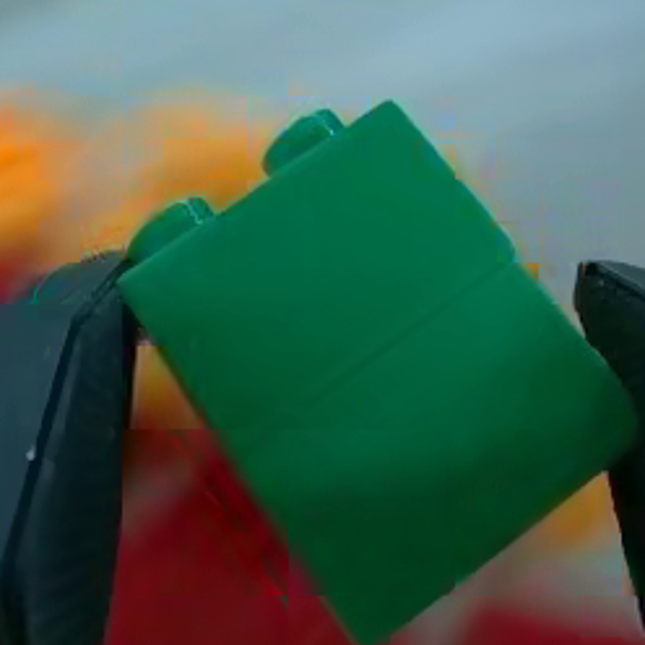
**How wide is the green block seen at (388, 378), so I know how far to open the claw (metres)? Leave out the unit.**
0.030

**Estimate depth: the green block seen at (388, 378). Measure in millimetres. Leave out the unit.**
88

